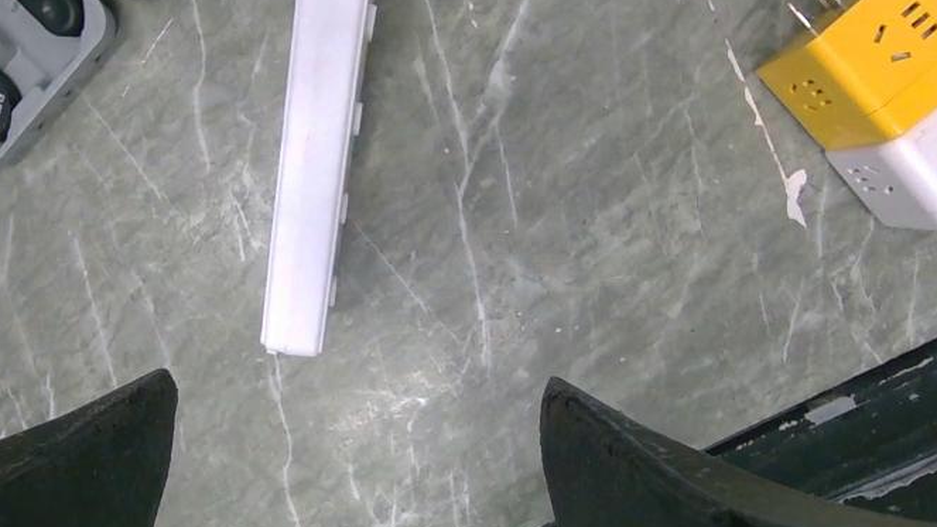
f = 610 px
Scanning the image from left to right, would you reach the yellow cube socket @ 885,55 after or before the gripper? after
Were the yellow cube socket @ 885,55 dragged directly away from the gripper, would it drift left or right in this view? right
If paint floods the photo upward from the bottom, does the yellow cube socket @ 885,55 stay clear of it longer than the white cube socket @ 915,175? yes
